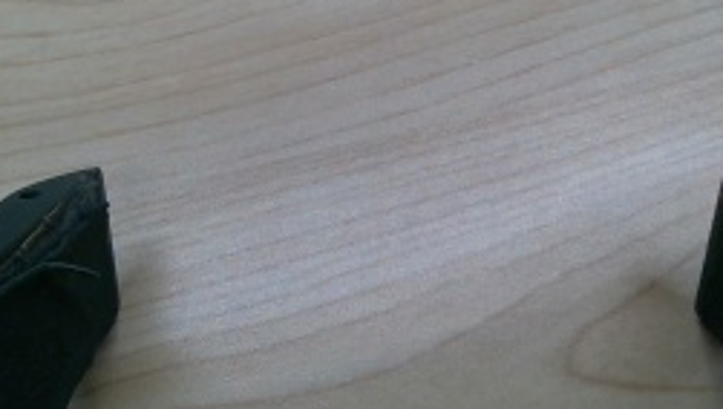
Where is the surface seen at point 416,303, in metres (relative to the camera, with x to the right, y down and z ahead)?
(0.008, 0.015, 0.098)

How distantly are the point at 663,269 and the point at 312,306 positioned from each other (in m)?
0.056

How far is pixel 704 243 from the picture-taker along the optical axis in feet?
0.339

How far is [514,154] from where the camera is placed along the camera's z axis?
0.109 metres

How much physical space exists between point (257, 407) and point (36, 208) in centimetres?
4.2

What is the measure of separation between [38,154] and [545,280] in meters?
0.088

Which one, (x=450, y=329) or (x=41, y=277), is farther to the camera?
(x=450, y=329)

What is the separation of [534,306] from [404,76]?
0.047 meters

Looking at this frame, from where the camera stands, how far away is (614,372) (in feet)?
0.310

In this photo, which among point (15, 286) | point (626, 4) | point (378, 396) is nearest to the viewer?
point (15, 286)

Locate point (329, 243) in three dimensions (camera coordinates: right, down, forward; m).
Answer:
(-0.005, 0.006, 0.101)

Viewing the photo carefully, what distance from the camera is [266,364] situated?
0.094 metres

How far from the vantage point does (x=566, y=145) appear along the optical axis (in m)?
0.110

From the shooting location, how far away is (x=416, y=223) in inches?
4.06

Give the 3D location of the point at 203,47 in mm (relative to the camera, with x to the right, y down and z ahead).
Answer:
(-30, -30, 116)

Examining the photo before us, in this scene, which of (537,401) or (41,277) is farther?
(537,401)

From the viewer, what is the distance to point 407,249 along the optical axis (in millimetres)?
101

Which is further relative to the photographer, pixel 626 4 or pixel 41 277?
pixel 626 4

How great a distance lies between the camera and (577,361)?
0.312 ft

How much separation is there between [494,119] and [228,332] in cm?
5.8

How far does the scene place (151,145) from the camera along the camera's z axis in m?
0.107

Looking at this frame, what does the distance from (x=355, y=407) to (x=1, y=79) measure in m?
0.087

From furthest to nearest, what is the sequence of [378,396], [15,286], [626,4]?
1. [626,4]
2. [378,396]
3. [15,286]
